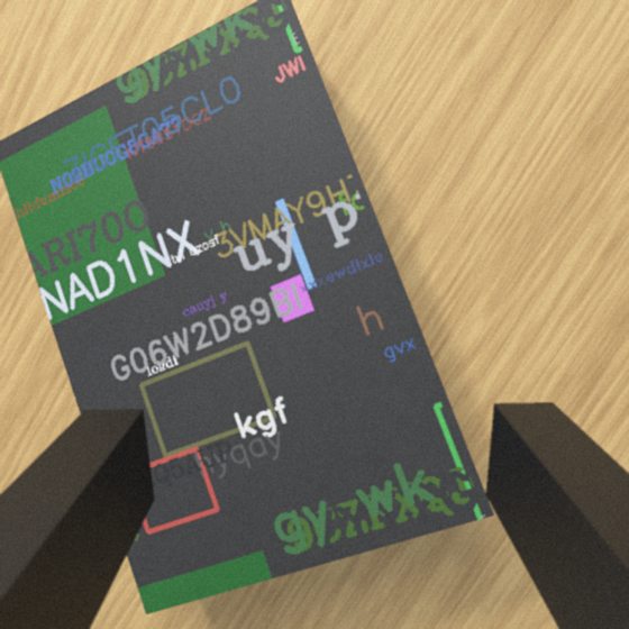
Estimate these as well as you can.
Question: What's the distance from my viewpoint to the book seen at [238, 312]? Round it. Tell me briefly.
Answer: Somewhere near 16 cm.

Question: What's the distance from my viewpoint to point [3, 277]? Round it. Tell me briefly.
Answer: Somewhere near 22 cm.

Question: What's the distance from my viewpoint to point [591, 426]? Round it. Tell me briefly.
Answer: Somewhere near 17 cm.

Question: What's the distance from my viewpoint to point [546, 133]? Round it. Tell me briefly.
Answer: Somewhere near 17 cm.

